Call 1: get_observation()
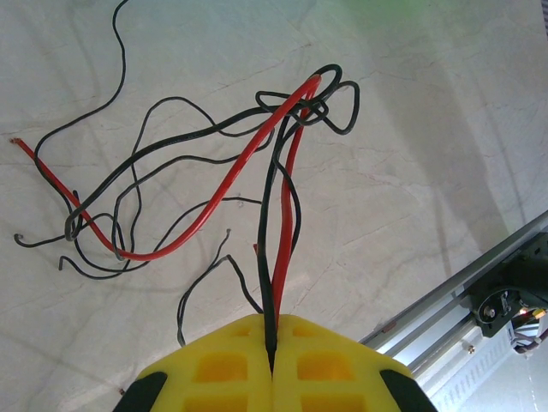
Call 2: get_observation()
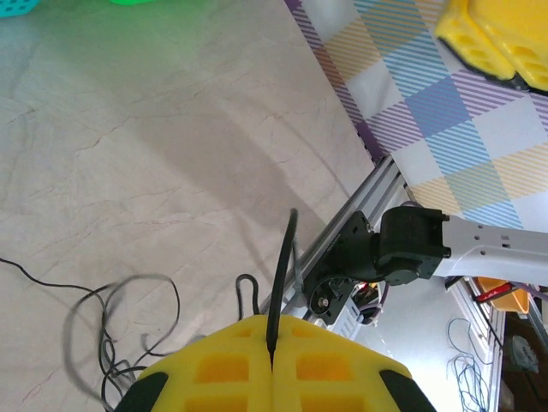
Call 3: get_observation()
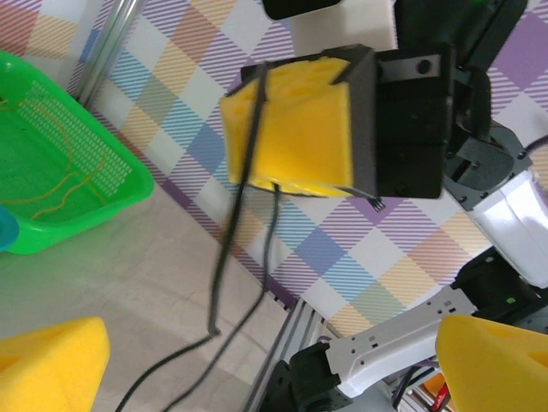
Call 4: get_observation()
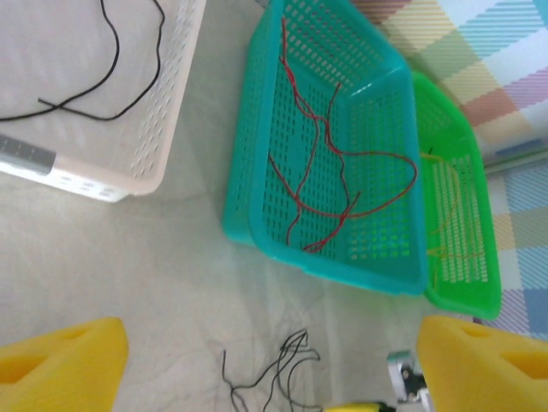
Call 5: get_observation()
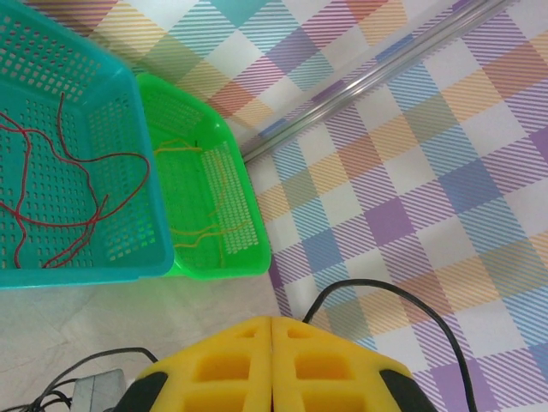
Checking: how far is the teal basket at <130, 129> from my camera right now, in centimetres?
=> ~49.9 cm
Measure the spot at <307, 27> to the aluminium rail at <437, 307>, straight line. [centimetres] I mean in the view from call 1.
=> ~32.6 cm
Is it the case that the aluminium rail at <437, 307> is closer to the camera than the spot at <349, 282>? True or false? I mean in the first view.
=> False
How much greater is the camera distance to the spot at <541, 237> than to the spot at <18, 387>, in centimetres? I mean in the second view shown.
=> ~14.3 cm
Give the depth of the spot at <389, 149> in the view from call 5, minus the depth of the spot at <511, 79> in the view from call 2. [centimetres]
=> 64.4 cm
